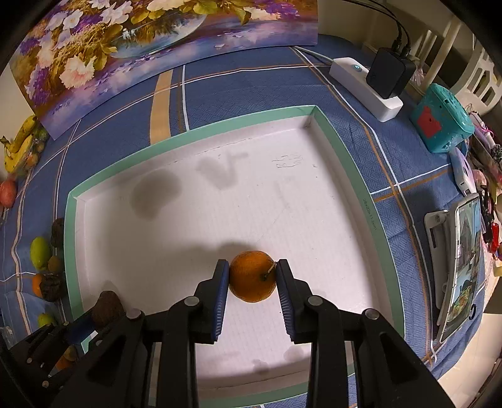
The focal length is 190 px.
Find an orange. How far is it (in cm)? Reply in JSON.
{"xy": [253, 278], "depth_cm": 11.6}
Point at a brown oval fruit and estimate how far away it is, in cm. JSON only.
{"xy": [108, 308], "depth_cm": 12.0}
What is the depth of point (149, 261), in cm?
15.1
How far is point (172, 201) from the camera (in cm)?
16.5
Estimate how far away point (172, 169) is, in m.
0.174
